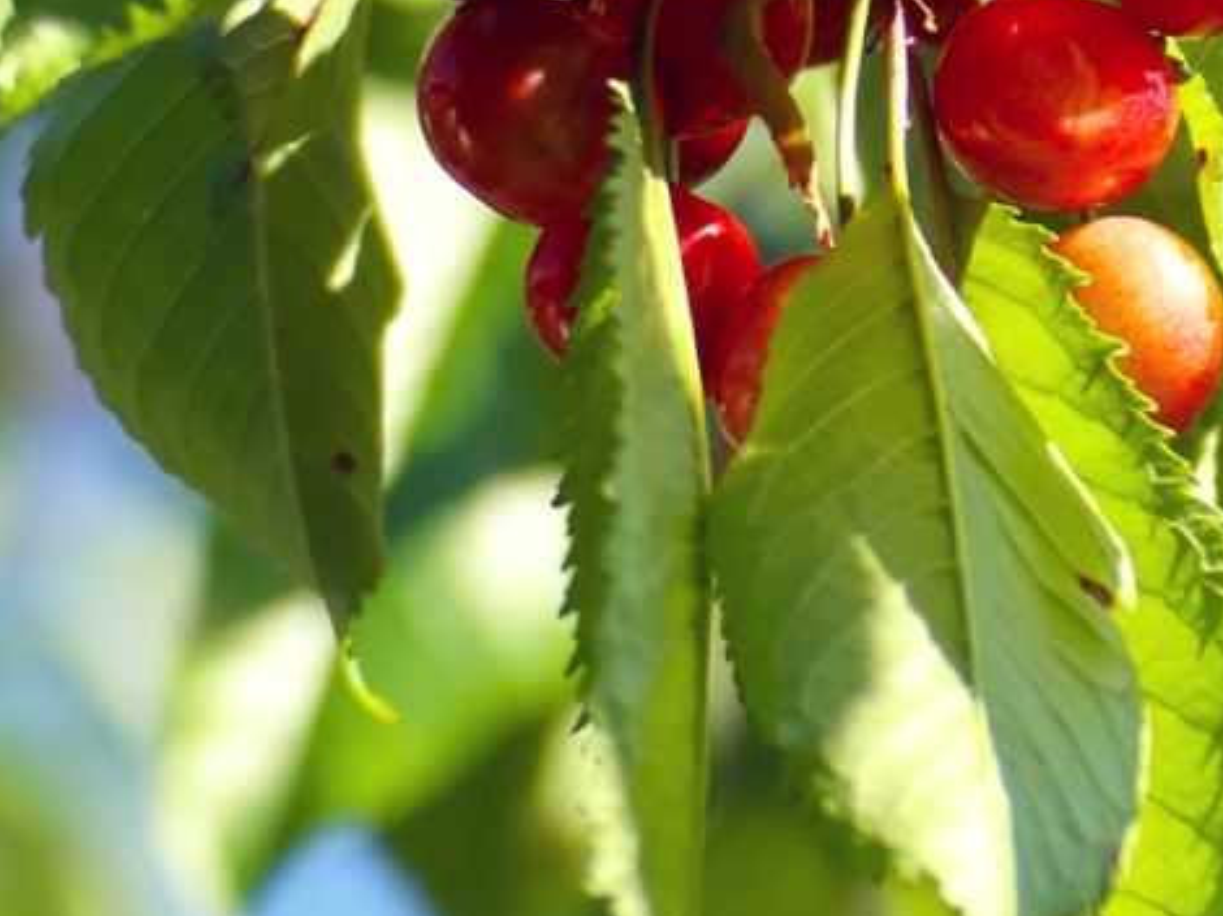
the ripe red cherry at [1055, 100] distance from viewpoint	15.6 in
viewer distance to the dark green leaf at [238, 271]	16.9 in
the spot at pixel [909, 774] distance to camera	14.2 in
